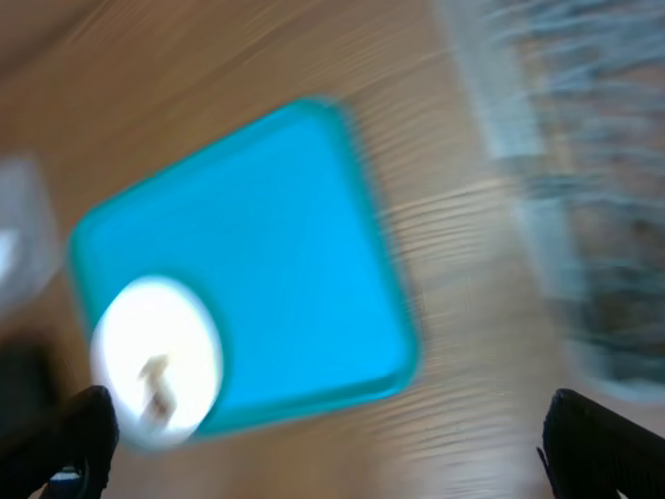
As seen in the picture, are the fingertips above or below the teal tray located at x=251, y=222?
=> Below
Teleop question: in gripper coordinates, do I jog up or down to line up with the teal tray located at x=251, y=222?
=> Down
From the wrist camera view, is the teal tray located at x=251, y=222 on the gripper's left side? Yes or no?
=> Yes
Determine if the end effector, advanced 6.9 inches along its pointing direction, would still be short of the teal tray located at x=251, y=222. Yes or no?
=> Yes
